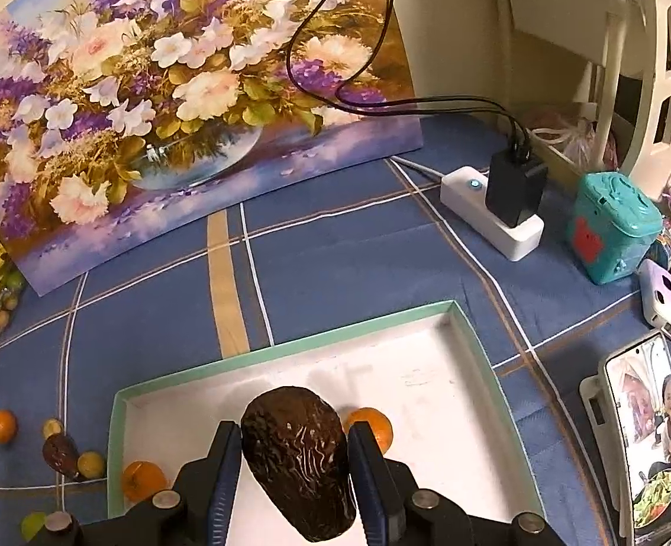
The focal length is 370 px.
Query: what is distance between the spot at (474,260) and the spot at (511,324)
Answer in centimeters.
Result: 7.4 centimetres
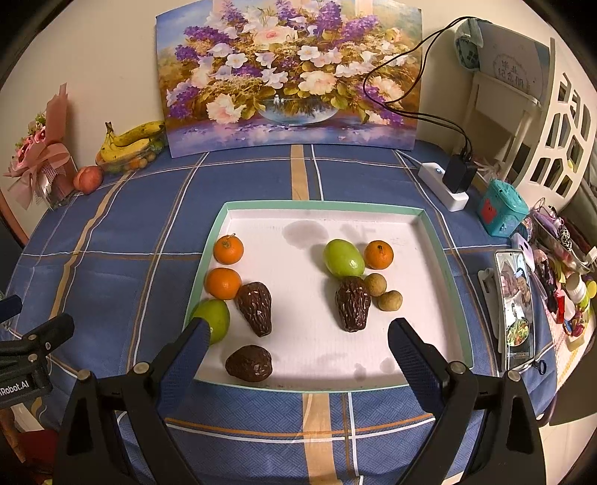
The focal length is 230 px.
Query: what is distance between the spot at (439,163) and the spot at (274,294)
Answer in centimeters.
Result: 50.0 centimetres
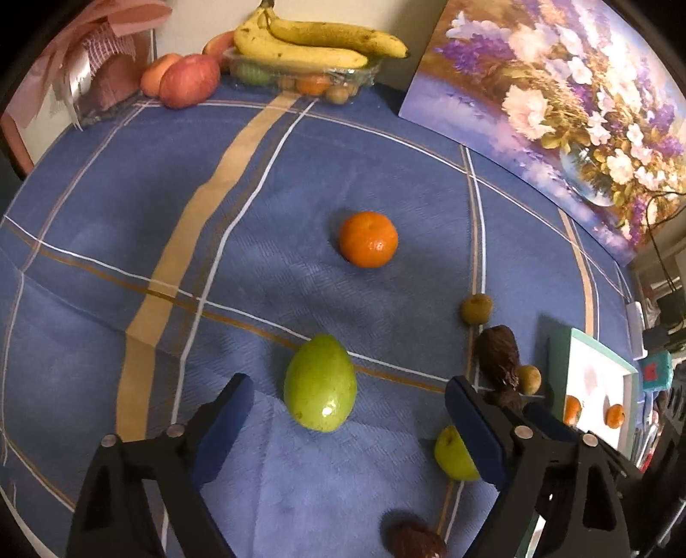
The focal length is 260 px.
Query: what is distance between the spot at (428,277) and the spot at (194,121)
Answer in centimeters.
Result: 28.4 centimetres
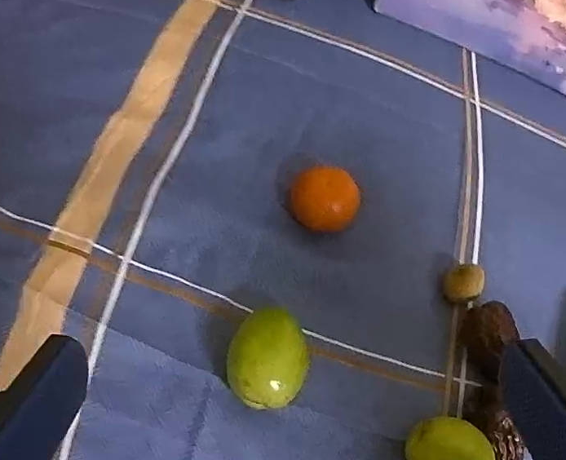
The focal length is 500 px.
Query: what is distance between the spot at (391,184) and the spot at (145,430)
Answer in centimeters.
Result: 20.9 centimetres
